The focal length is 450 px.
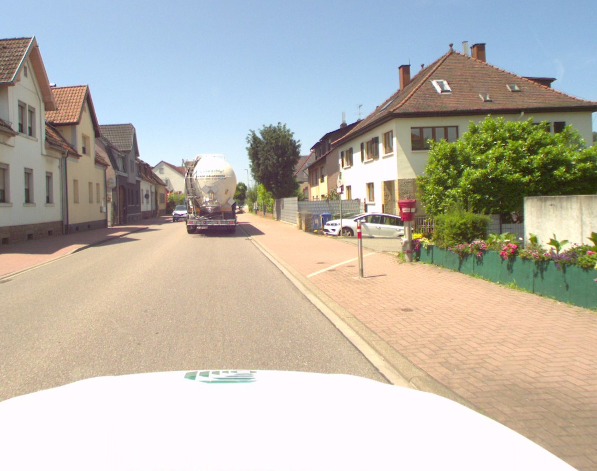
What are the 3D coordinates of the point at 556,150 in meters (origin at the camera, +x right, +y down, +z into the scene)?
(9.85, -3.42, 19.72)

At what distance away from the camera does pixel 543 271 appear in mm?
6971

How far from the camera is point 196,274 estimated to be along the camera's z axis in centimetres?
946

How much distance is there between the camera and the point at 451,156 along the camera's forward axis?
69.5 ft

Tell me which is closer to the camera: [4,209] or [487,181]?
[4,209]

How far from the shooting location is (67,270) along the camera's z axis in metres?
10.4

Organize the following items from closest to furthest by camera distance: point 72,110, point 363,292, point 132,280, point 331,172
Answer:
point 363,292, point 132,280, point 72,110, point 331,172

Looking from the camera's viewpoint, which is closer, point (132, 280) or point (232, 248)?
point (132, 280)

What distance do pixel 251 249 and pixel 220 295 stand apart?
7547 millimetres

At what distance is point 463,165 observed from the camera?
2069cm

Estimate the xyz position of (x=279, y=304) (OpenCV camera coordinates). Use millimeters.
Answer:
(-349, 1001, 6816)

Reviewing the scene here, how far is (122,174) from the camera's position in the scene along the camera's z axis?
119ft

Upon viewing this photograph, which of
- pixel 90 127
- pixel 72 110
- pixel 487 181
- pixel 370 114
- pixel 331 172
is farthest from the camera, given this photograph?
pixel 331 172

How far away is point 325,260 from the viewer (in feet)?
37.8

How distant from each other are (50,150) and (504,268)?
67.1 ft

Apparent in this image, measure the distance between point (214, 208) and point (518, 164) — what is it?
501 inches

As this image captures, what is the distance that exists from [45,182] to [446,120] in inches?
835

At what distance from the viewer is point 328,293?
754 cm

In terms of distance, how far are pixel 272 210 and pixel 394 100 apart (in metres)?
15.1

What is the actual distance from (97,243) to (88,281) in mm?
10002

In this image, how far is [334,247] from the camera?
1457cm

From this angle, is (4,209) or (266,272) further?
(4,209)

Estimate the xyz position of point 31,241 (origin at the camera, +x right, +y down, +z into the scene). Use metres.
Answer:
(-11.91, 0.31, 18.12)
